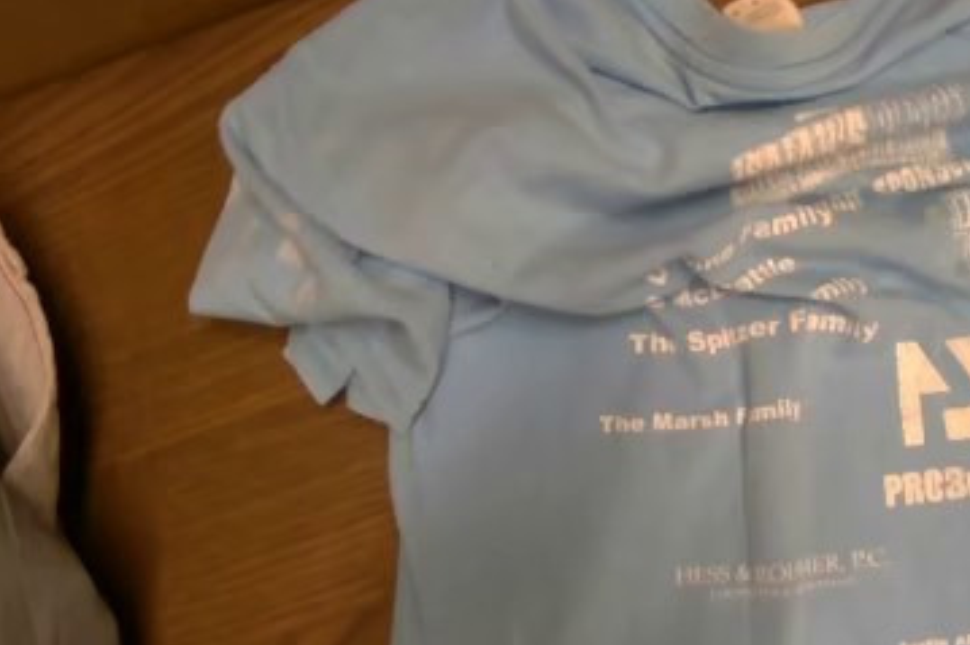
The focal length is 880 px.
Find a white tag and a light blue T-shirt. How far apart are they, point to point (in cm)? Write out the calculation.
White tag: pixel (766, 9), depth: about 34.9 cm
Light blue T-shirt: pixel (890, 330), depth: about 35.1 cm
Offset in the image plane: about 13.8 cm
Depth offset = 35.1 - 34.9 = 0.2 cm
Distance = sqrt(offset in the image plane^2 + depth offset^2) = sqrt(13.8^2 + 0.2^2) = 13.8 cm
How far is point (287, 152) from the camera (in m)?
0.347
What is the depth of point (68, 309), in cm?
36.6
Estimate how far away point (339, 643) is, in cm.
35.3
